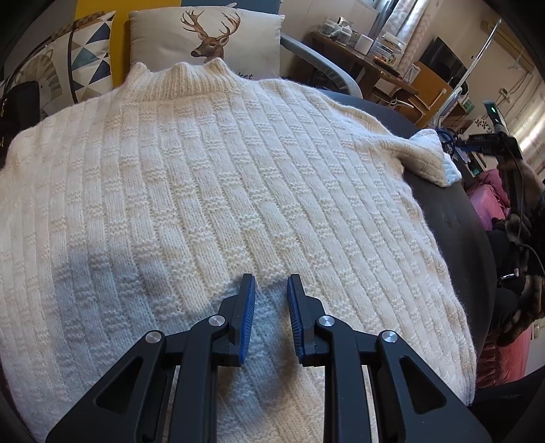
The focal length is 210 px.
| closest between the surface at column 316, row 177 and the cream sweater at column 218, row 190 | the cream sweater at column 218, row 190 |
| closest between the surface at column 265, row 382 and the surface at column 365, row 242 | the surface at column 265, row 382 |
| closest between the surface at column 362, row 121 and the surface at column 253, row 182 | the surface at column 253, row 182 |
| closest between the surface at column 129, row 320 and the surface at column 286, row 218 | the surface at column 129, row 320 |
